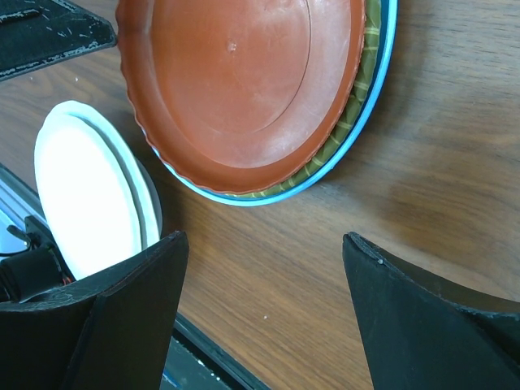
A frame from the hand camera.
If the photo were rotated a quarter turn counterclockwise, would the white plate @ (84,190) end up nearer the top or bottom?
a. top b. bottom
b
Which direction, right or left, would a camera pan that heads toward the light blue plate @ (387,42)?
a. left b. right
b
